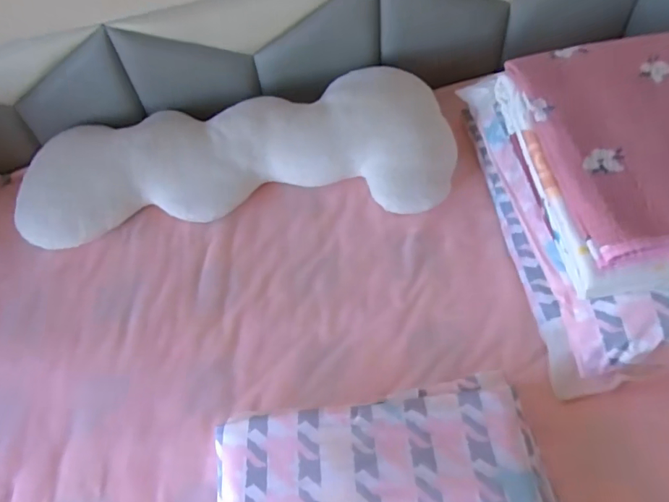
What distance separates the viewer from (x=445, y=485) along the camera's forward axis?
0.646 meters

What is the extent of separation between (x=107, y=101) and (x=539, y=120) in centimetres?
86.9

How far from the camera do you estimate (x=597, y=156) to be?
29.91 inches

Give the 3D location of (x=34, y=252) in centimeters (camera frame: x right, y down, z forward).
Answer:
(-62.6, 0.4, 95.5)

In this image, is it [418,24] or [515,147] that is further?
[418,24]

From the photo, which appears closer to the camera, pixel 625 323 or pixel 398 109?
pixel 625 323

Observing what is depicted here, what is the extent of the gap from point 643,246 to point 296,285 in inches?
21.86

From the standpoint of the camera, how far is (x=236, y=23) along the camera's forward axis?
1032 mm

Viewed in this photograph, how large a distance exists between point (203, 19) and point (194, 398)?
2.549 ft

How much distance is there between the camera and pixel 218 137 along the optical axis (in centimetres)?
99.7

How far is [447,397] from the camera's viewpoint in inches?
28.26

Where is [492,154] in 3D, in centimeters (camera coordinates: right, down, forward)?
(29.9, -18.5, 95.7)

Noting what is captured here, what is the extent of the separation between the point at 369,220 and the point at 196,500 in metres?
0.591

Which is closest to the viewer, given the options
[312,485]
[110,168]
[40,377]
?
[312,485]

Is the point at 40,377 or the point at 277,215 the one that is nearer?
the point at 40,377

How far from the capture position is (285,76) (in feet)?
3.551

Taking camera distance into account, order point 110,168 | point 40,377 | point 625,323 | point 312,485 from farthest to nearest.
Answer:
point 110,168 > point 40,377 > point 625,323 > point 312,485

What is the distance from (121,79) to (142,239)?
34.8 centimetres

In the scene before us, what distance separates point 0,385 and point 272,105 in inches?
29.77

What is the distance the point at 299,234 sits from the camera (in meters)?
1.032

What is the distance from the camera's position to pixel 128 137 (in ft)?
3.333

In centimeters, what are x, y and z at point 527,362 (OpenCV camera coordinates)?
(31.7, 18.5, 83.2)

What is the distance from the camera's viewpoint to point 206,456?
0.774 meters
